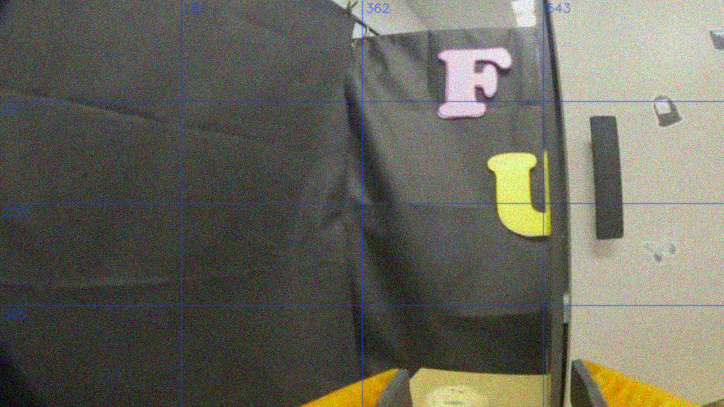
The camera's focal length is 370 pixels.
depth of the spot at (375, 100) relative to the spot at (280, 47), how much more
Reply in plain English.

The spot at (375, 100) is farther from the camera than the spot at (280, 47) by 200 millimeters.

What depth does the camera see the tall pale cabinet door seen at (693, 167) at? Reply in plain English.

From where the picture was taken, the tall pale cabinet door seen at (693, 167) is about 276 millimeters away.

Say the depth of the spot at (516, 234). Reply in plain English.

The spot at (516, 234) sits 1028 millimeters from the camera.

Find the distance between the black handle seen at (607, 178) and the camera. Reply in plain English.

The black handle seen at (607, 178) lies at roughly 305 millimeters from the camera.

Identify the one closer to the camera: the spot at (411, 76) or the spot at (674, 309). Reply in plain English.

Between the spot at (411, 76) and the spot at (674, 309), the one that comes first in depth is the spot at (674, 309).

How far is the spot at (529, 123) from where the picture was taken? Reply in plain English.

The spot at (529, 123) lies at roughly 1078 millimeters from the camera.

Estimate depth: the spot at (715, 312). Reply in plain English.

The spot at (715, 312) sits 250 millimeters from the camera.

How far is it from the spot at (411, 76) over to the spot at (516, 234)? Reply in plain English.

Measured point to point, the spot at (411, 76) and the spot at (516, 234) are 762 millimeters apart.

